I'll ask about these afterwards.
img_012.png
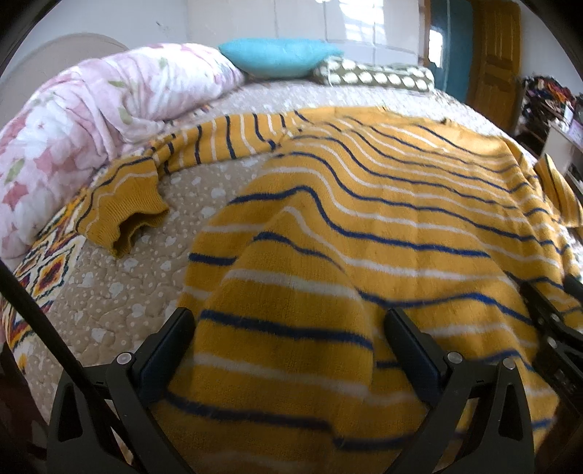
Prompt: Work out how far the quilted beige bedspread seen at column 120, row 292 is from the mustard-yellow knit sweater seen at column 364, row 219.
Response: 7.1 in.

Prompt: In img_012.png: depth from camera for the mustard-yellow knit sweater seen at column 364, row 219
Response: 5.9 in.

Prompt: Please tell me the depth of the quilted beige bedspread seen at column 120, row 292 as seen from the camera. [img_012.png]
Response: 4.8 in.

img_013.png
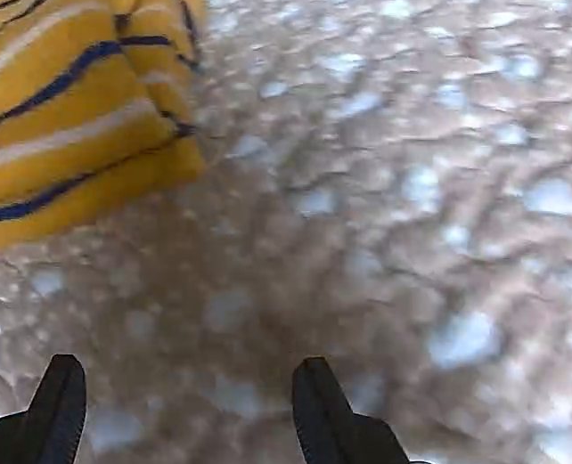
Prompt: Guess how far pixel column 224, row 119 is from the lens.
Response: 8.5 in.

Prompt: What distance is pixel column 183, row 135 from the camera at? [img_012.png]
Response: 8.9 in.

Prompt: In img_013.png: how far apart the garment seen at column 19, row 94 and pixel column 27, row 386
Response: 4.2 in.

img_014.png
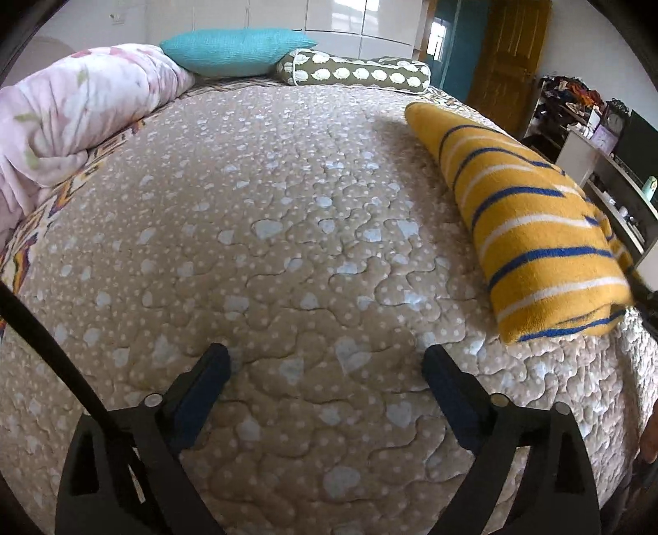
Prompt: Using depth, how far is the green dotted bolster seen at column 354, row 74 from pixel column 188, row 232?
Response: 24.3 in.

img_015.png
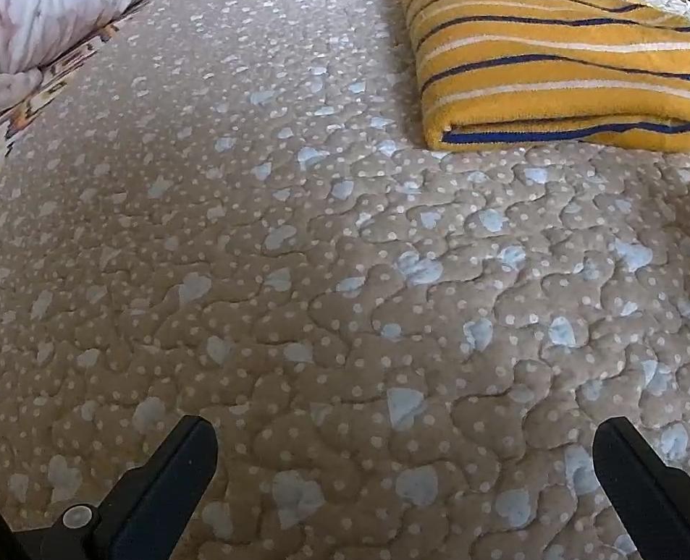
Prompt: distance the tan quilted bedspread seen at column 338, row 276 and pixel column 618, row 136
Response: 6.9 in.

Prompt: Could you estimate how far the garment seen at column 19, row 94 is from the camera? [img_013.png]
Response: 7.0 in.

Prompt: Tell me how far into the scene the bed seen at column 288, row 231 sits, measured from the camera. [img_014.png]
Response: 6.3 in.

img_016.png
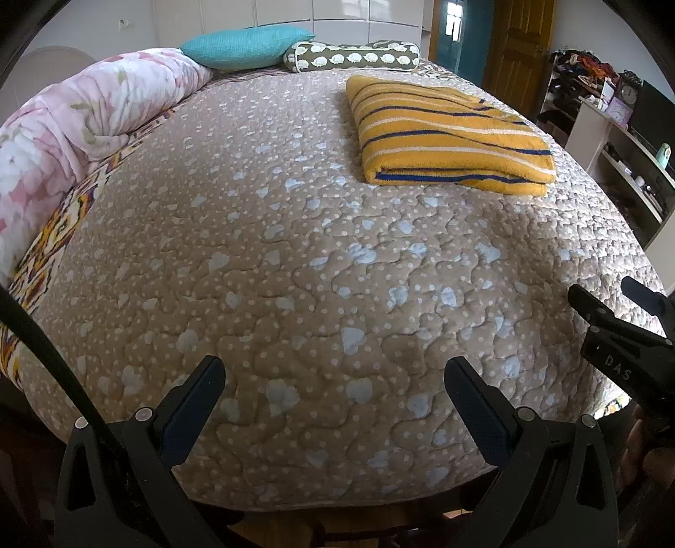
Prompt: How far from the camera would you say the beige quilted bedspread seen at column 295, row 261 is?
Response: 6.5 in.

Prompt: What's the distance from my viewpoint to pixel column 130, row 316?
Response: 5.4 in.

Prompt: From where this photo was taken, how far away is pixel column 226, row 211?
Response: 7.8 in.

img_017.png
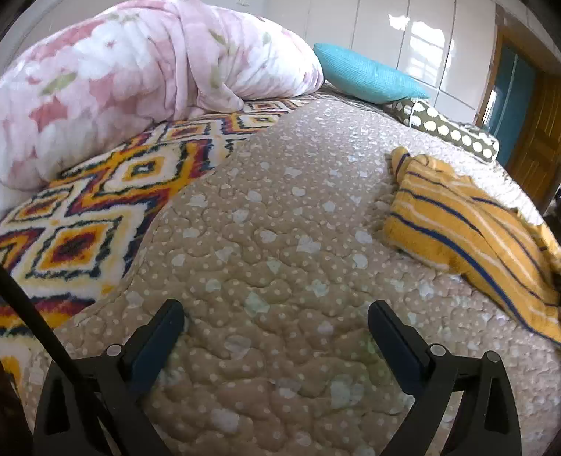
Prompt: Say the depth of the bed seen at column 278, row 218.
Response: 6.8 in.

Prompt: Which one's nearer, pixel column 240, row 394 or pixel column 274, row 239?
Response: Pixel column 240, row 394.

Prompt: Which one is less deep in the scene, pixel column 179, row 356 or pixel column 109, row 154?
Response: Pixel column 179, row 356.

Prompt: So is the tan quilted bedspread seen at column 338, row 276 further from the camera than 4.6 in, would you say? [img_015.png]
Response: Yes.

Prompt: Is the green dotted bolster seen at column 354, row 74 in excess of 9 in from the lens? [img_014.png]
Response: Yes.

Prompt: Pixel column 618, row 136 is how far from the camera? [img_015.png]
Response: 8.2 in.

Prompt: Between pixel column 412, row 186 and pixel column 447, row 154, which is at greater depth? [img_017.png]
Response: Pixel column 447, row 154.

